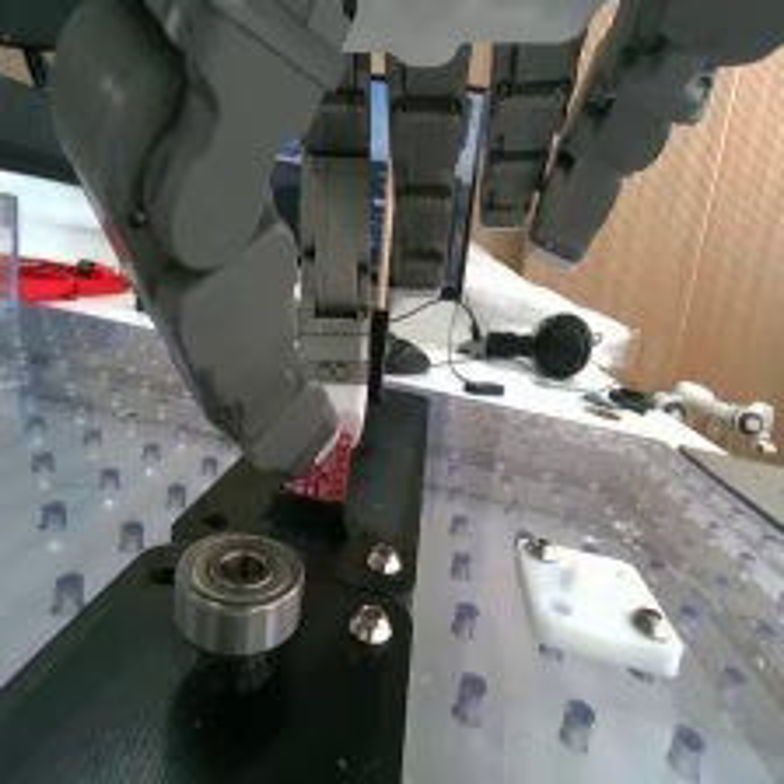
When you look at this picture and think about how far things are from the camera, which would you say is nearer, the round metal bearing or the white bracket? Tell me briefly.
The round metal bearing, I think.
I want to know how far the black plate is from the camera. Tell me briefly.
It's about 0.088 metres away.
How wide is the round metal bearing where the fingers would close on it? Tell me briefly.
Roughly 0.022 metres.
